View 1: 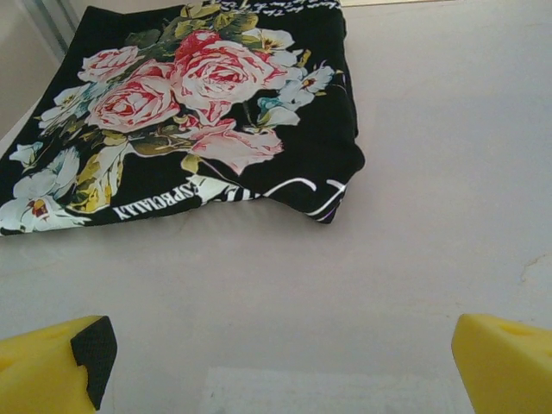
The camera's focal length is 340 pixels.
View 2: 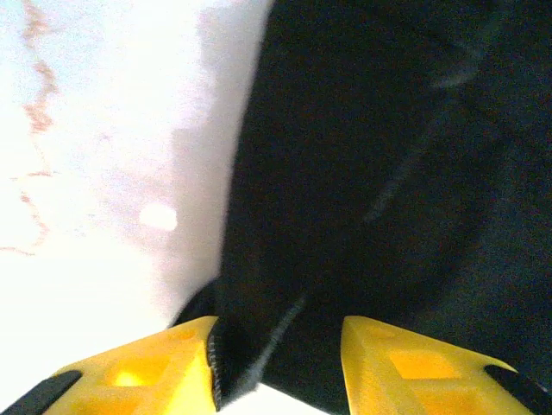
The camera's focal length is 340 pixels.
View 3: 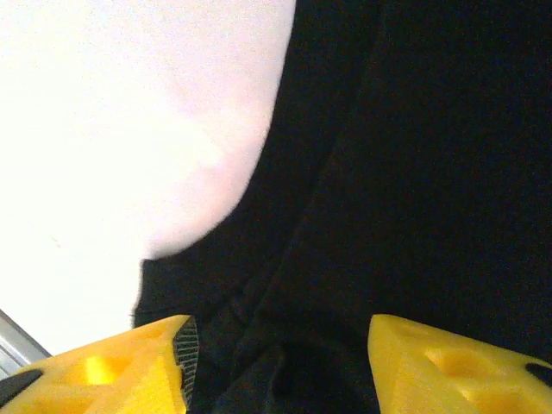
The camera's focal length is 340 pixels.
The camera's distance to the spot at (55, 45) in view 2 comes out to 8.5 cm.
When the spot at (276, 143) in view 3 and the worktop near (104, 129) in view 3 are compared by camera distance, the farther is the worktop near (104, 129) in view 3.
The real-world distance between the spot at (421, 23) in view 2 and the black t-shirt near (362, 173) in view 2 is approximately 3.8 cm.
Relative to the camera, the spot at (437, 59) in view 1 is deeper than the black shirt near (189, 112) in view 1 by 8.9 cm.
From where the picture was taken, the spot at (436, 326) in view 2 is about 10.4 cm away.
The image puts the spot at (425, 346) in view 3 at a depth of 7.1 cm.
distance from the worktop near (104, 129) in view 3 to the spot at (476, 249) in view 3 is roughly 13.7 cm
